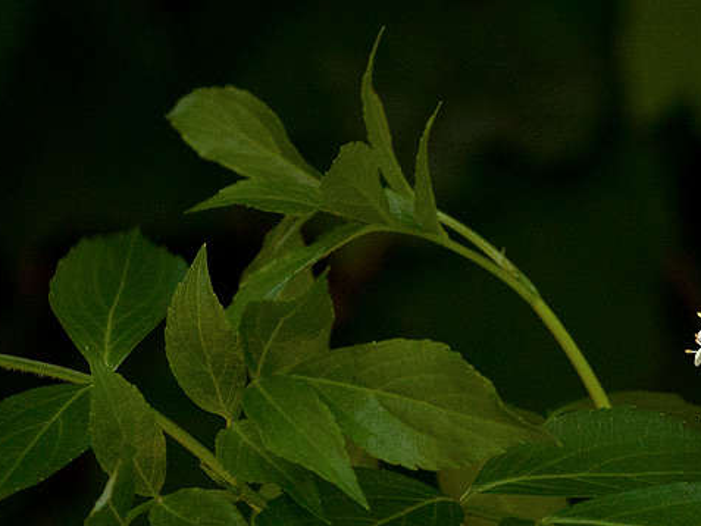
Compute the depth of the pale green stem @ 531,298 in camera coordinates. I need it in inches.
about 22.9 in
